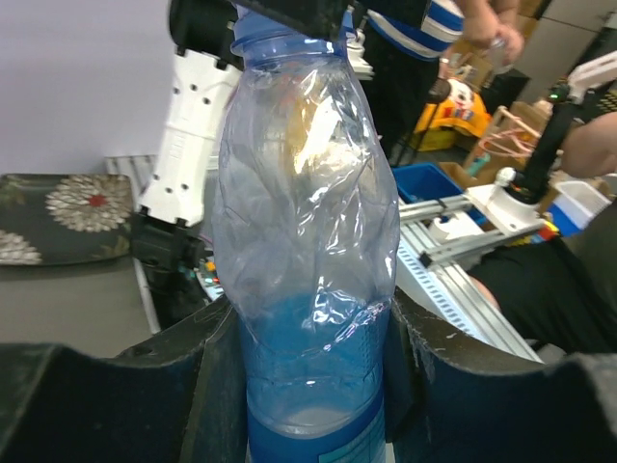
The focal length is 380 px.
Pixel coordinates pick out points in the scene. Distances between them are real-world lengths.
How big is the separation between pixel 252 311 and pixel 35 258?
1.874 feet

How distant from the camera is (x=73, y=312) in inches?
19.66

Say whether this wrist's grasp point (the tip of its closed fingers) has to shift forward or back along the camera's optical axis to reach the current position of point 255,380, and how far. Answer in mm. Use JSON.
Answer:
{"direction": "back", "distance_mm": 52}

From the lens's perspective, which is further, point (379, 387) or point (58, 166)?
point (58, 166)

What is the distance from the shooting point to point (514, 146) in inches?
89.13

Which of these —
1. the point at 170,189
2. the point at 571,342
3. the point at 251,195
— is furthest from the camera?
the point at 571,342

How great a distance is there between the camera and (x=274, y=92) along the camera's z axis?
90 millimetres

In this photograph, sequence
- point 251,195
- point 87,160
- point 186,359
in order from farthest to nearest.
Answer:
point 87,160 > point 251,195 > point 186,359

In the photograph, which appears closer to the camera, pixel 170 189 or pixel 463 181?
pixel 170 189

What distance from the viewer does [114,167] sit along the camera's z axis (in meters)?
0.706

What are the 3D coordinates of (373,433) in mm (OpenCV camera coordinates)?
(16, 53, 99)

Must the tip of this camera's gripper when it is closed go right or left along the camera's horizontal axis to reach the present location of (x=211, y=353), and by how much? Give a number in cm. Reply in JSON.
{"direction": "left", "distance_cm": 2.2}

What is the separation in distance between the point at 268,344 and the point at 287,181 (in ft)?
0.130

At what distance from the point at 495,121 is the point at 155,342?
109.19 inches

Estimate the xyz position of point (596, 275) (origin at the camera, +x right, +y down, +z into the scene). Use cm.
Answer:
(64.2, 9.8, 84.4)

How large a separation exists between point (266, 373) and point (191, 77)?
387 mm

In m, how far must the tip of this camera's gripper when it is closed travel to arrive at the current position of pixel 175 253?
0.342

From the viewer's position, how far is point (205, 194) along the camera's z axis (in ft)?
2.313

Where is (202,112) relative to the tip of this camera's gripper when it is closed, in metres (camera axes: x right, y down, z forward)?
(-0.122, -0.150, 0.261)

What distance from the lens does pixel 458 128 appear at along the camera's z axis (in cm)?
284.4

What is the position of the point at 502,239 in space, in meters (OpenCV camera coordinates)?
(0.437, 0.017, 0.865)

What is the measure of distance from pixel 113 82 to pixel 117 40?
69mm

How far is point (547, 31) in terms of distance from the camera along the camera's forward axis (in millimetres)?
3297

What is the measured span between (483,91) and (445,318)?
3.451m

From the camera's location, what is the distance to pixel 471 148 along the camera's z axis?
10.051 ft

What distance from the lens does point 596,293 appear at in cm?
83.4

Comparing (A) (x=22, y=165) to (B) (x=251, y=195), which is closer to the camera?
(B) (x=251, y=195)
